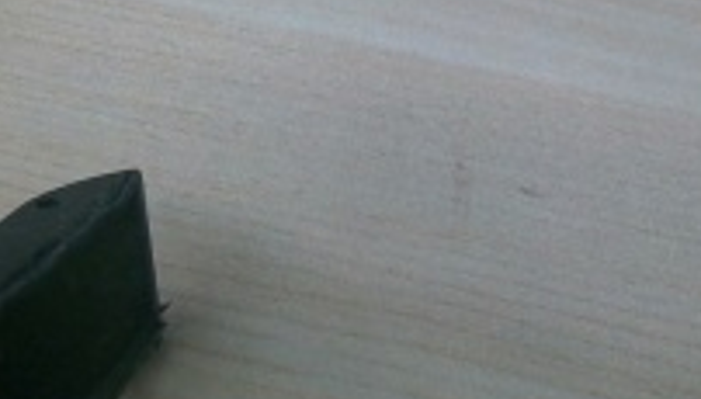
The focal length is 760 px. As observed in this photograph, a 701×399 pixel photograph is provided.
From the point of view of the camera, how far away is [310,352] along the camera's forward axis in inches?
4.43

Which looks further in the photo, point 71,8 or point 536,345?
point 71,8

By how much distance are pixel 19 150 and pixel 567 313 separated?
91mm

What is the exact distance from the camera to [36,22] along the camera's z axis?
0.140m

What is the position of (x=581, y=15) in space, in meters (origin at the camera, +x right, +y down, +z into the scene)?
(0.041, -0.032, 0.127)

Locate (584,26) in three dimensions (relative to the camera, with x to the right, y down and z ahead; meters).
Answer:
(0.041, -0.030, 0.126)

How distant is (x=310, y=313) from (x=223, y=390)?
16 millimetres

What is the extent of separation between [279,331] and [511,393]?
35mm

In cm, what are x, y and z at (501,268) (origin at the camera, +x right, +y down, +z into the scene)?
(2.3, 1.0, 11.3)

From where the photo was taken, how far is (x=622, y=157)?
11.7 cm

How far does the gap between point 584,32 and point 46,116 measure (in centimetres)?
9.2

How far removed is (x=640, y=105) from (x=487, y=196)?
0.100 feet

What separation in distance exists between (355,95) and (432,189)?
2.1 cm

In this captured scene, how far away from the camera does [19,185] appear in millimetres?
128

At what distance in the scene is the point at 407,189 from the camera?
0.119 m

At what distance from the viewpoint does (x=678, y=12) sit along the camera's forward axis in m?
0.125

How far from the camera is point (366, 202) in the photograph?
0.392 feet

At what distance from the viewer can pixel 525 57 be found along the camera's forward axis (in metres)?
0.126

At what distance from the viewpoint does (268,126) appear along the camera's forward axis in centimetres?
12.7
